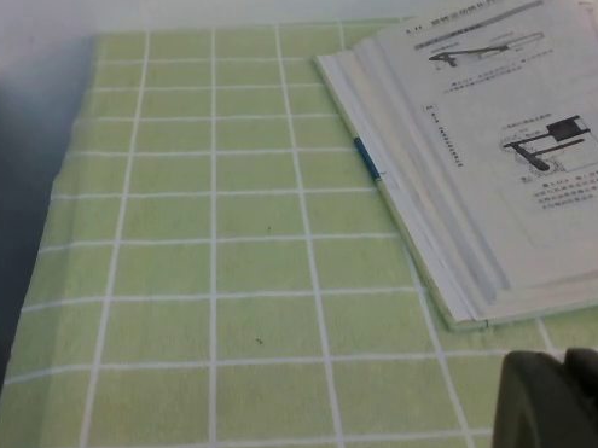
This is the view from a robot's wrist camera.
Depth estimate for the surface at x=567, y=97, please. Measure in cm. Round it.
Depth: 44 centimetres.

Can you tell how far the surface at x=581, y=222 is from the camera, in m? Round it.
The surface at x=581, y=222 sits about 0.37 metres away.

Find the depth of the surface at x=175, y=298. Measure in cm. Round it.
34 centimetres from the camera.

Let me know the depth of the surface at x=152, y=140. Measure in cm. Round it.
It's roughly 45 centimetres from the lens.

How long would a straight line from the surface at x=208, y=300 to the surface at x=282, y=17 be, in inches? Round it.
About 13 inches.

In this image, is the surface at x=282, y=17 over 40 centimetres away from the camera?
Yep.

